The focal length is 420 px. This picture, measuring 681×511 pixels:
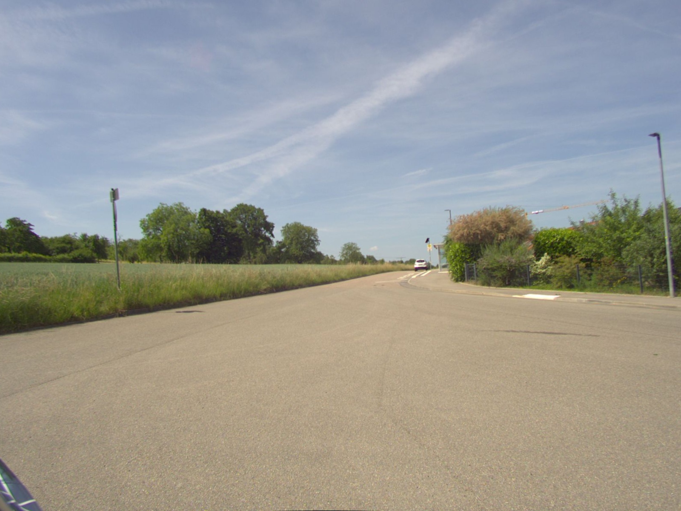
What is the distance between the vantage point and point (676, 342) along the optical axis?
26.4 feet

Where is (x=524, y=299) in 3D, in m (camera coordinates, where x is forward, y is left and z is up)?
(18.88, -8.05, -1.87)

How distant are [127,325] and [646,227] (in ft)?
64.4

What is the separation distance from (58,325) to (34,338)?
1411mm

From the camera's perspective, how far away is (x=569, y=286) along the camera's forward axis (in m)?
20.3

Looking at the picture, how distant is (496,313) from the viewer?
12.9 meters

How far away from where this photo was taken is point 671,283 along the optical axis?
57.4ft

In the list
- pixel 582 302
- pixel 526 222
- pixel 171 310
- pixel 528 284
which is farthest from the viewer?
pixel 526 222

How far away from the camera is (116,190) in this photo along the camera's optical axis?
39.7ft

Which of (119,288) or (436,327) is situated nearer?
(436,327)

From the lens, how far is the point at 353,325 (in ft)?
33.8

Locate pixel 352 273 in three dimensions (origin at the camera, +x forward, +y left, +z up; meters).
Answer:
(42.71, -1.19, -1.74)

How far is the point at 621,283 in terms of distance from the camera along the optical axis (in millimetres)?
17960

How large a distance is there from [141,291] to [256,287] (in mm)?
8123

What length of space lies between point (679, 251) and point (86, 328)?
66.2 ft

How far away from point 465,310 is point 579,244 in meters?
13.4

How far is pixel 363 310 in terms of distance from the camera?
13823 mm

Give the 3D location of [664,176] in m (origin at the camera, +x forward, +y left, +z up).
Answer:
(16.30, -12.17, 2.89)

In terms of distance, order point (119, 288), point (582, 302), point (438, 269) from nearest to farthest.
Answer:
1. point (119, 288)
2. point (582, 302)
3. point (438, 269)

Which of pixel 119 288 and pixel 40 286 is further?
pixel 119 288

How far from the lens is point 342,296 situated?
811 inches

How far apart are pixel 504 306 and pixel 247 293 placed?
10840 millimetres
